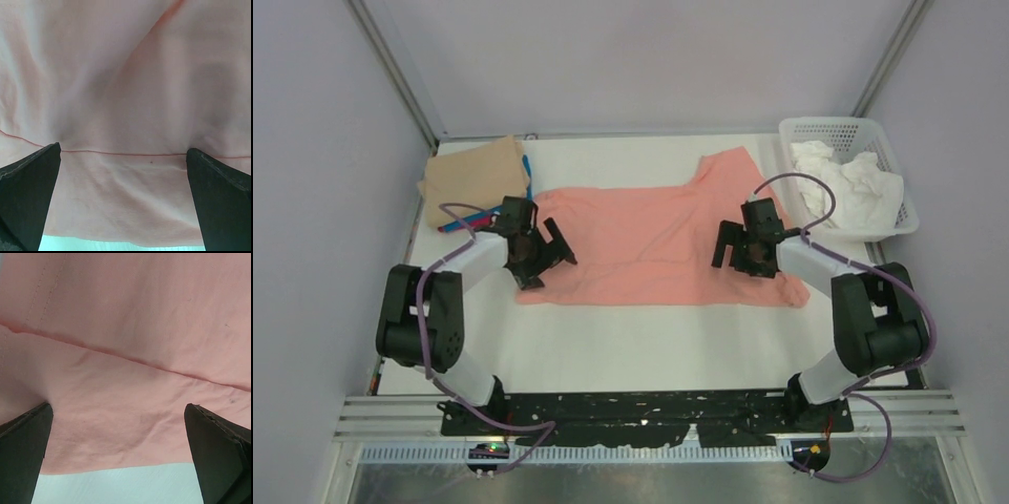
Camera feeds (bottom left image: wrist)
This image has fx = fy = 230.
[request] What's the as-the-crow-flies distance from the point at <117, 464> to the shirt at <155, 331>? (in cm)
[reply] About 13.4 cm
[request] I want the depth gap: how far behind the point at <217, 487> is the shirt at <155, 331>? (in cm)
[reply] About 4.9 cm
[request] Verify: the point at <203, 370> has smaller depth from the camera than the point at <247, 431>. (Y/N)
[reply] N
